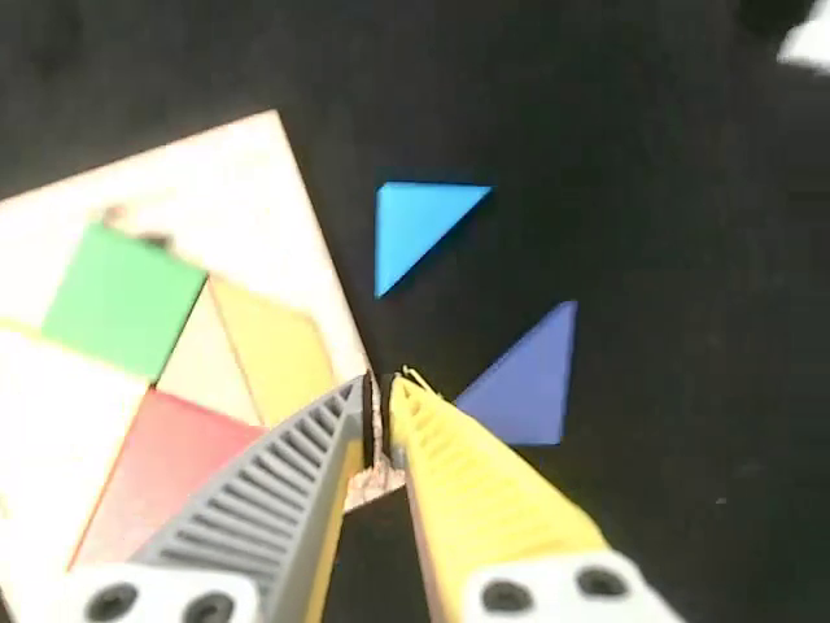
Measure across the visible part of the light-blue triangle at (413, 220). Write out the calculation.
True span ≈ 2.6 cm
Edge pixels: (380, 186), (436, 244)
Span in the image = √((436 - 380)² + (244 - 186)²) = 81 px
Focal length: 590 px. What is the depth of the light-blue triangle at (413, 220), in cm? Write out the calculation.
Distance = focal length · true span / span in the image = 590 · 2.6 / 81 = 18.9 cm
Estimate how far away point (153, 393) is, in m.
0.178
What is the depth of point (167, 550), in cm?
7.9
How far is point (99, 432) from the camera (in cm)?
17.6
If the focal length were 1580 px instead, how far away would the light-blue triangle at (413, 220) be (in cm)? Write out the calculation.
Distance = focal length · true span / span in the image = 1580 · 2.6 / 81 = 50.7 cm
